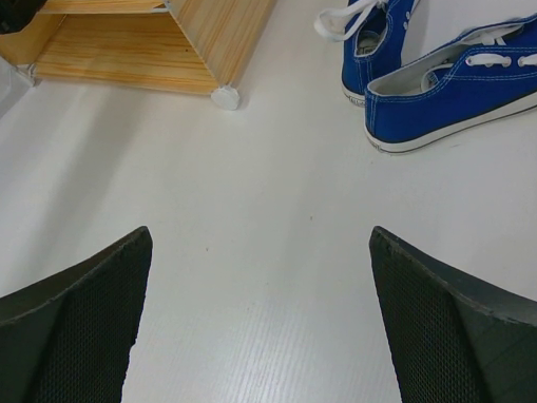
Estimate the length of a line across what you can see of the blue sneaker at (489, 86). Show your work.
Real size ≈ 9.0 cm
Opposite edges: (471, 30), (500, 117)
Size in pixels = √((500 − 471)² + (117 − 30)²) = 92 px
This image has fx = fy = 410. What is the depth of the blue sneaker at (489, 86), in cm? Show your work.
Depth = focal length × real size ÷ size in pixels = 410 × 9.0 ÷ 92 = 40.1 cm
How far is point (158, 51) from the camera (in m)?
0.61
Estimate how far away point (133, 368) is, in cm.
41.7
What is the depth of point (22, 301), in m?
0.08
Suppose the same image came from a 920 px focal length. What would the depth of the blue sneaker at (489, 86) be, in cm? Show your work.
Depth = focal length × real size ÷ size in pixels = 920 × 9.0 ÷ 92 = 90.0 cm
